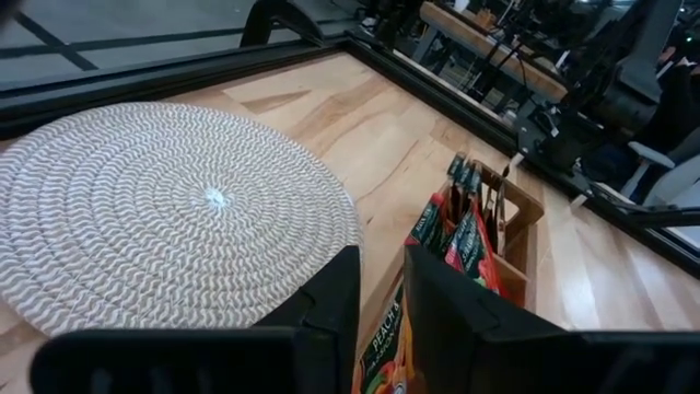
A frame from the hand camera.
does the round woven mat at pixel (x=153, y=208) sit further than 41 cm away from the lens Answer: Nope.
i need the depth for the peach packet at pixel (x=382, y=350) Answer: 12.6 cm.
What's the distance between the round woven mat at pixel (x=153, y=208) and the peach packet at pixel (x=382, y=350)? Answer: 13.8 cm.
